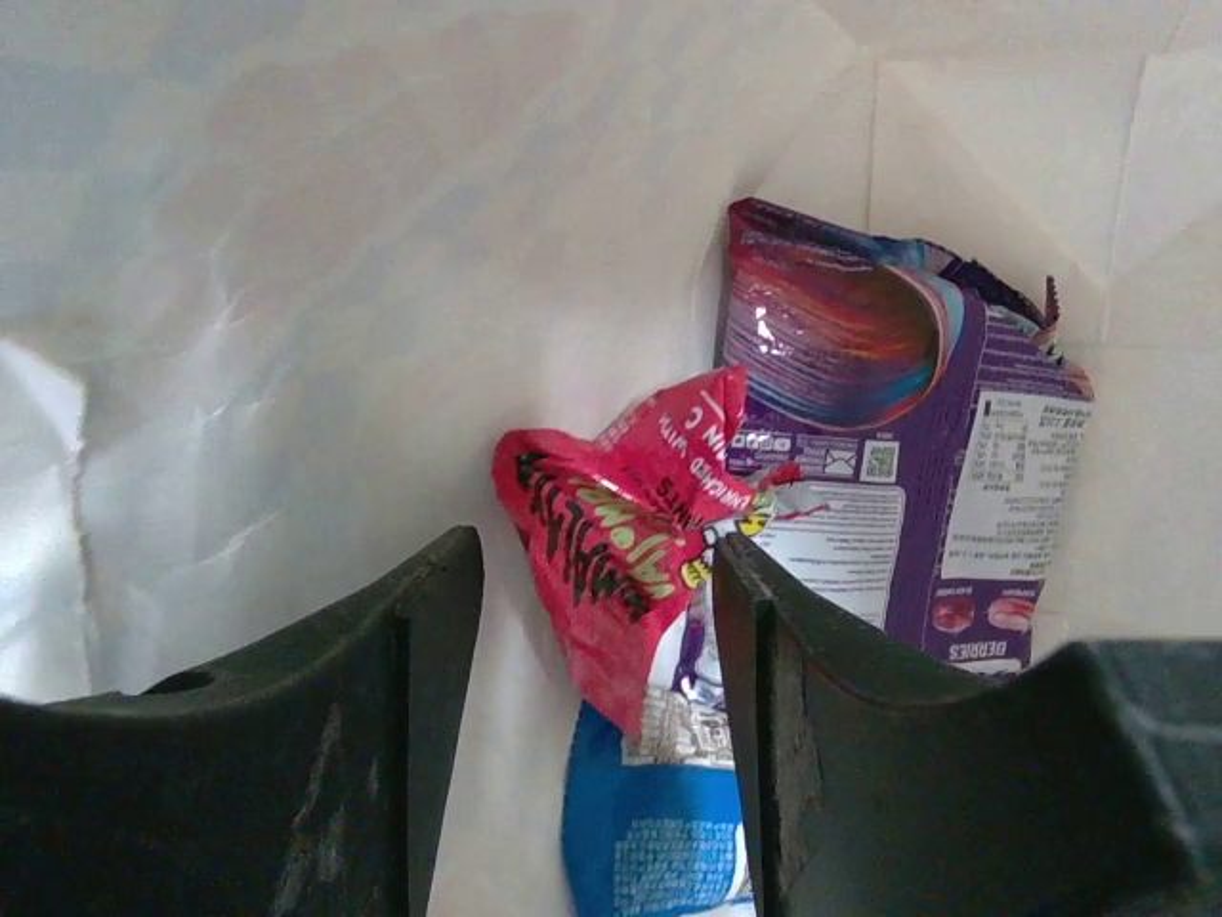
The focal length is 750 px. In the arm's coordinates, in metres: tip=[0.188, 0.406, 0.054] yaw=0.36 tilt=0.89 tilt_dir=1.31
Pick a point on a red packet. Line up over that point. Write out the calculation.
Red packet: pixel (619, 528)
Where the gripper would land: (593, 530)
Error right in the image: about 0.004 m
Error up in the image: about 0.000 m
Image right, in the arm's axes = (cos(yaw), sin(yaw)) = (cos(0.36), sin(0.36)) = (0.936, 0.352)
Image up, in the arm's axes = (-sin(yaw), cos(yaw)) = (-0.352, 0.936)
Move = error right * image right + error up * image up = 0.004 * (0.936, 0.352) + 0.000 * (-0.352, 0.936) = (0.004, 0.001) m
New position = tip + move = (0.188, 0.406) + (0.004, 0.001) = (0.192, 0.407) m
Length of the move = sqrt(0.004^2 + 0.001^2) = 0.004 m
Already lined up (within 0.02 m)? 0.004 < 0.02, so yes
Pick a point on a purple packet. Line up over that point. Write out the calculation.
Purple packet: pixel (888, 459)
Where the gripper would land: (593, 530)
Error right in the image: about 0.105 m
Error up in the image: about 0.001 m
Image right, in the arm's axes = (cos(yaw), sin(yaw)) = (cos(0.36), sin(0.36)) = (0.936, 0.352)
Image up, in the arm's axes = (-sin(yaw), cos(yaw)) = (-0.352, 0.936)
Move = error right * image right + error up * image up = 0.105 * (0.936, 0.352) + 0.001 * (-0.352, 0.936) = (0.098, 0.038) m
New position = tip + move = (0.188, 0.406) + (0.098, 0.038) = (0.286, 0.444) m
Length of the move = sqrt(0.098^2 + 0.038^2) = 0.105 m
Already lined up (within 0.02 m)? 0.105 >= 0.02, so no
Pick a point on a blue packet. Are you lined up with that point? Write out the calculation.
Blue packet: pixel (652, 812)
Where the gripper would land: (593, 530)
Error right in the image: about 0.023 m
Error up in the image: about -0.081 m
Image right, in the arm's axes = (cos(yaw), sin(yaw)) = (cos(0.36), sin(0.36)) = (0.936, 0.352)
Image up, in the arm's axes = (-sin(yaw), cos(yaw)) = (-0.352, 0.936)
Move = error right * image right + error up * image up = 0.023 * (0.936, 0.352) + (-0.081) * (-0.352, 0.936) = (0.050, -0.068) m
New position = tip + move = (0.188, 0.406) + (0.050, -0.068) = (0.238, 0.338) m
Length of the move = sqrt(0.050^2 + (-0.068)^2) = 0.084 m
Lined up (within 0.02 m)? 0.084 >= 0.02, so no
